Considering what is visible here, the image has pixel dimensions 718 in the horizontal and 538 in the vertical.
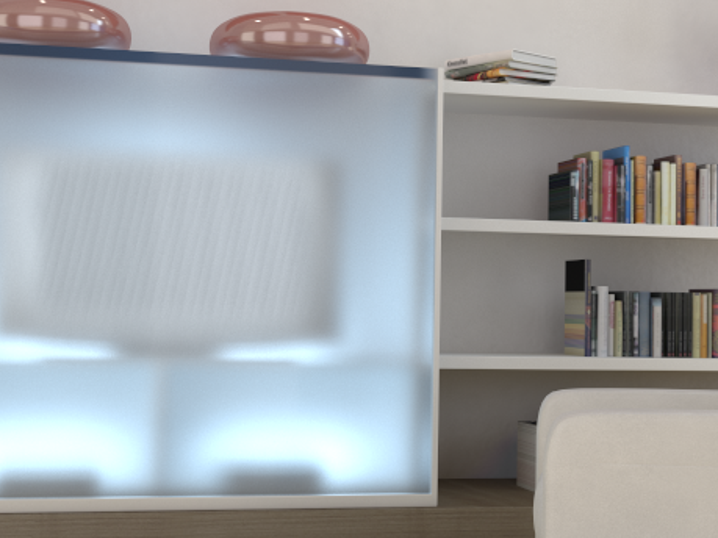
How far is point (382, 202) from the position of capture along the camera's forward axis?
439cm

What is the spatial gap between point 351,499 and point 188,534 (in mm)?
517

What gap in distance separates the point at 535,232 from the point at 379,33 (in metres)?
0.98

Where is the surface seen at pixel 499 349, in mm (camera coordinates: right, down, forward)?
(524, 299, 5184)

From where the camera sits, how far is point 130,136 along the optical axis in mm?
4197

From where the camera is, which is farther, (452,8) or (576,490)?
(452,8)

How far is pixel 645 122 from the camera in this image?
5339 millimetres

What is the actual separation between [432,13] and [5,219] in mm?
1869

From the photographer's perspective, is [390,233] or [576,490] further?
[390,233]

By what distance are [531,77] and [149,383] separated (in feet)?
5.66

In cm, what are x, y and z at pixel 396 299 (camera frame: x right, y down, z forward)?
(12, 10, 439)

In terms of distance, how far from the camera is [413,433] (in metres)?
4.39

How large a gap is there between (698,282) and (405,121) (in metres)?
1.60

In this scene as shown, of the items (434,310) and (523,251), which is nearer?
(434,310)

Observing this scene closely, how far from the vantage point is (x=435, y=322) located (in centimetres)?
442

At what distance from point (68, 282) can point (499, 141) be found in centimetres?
183

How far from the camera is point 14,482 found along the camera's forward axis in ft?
13.4

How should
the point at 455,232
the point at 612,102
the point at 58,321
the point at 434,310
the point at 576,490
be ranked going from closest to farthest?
the point at 576,490 → the point at 58,321 → the point at 434,310 → the point at 612,102 → the point at 455,232

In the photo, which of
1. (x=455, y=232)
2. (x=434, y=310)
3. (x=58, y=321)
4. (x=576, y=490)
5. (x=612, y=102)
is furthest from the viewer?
(x=455, y=232)

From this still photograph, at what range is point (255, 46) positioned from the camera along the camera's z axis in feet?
14.5

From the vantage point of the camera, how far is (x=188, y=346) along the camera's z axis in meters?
4.23

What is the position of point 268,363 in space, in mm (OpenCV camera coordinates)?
(-280, 291, 4286)

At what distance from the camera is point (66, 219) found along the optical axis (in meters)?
4.15
